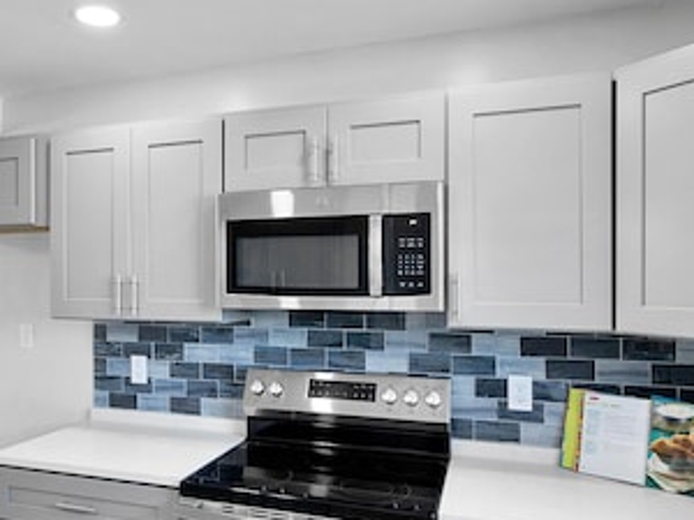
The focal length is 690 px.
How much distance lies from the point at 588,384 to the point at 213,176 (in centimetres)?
142

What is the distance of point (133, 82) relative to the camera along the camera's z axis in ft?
9.34

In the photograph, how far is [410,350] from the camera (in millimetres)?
2499

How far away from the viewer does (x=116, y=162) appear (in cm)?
248

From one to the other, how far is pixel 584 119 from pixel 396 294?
0.73 meters

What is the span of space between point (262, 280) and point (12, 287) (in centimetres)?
142

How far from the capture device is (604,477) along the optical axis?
225cm

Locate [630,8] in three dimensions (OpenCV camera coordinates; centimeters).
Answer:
(87, -79, 237)

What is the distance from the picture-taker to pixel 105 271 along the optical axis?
8.21 ft

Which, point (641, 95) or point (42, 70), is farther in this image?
point (42, 70)

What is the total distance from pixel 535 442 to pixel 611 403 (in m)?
0.27

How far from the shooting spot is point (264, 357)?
8.70 ft

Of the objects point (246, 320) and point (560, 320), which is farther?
point (246, 320)

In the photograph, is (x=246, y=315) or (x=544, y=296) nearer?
(x=544, y=296)

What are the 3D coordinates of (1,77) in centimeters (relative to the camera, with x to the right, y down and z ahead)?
(-147, -77, 275)

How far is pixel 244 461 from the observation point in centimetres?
229

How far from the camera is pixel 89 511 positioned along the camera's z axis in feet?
6.96

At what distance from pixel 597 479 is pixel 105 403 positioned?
1890 millimetres

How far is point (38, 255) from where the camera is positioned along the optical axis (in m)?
2.94

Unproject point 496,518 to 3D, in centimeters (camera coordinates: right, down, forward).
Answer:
(37, 67, 183)

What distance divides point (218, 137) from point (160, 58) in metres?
0.50
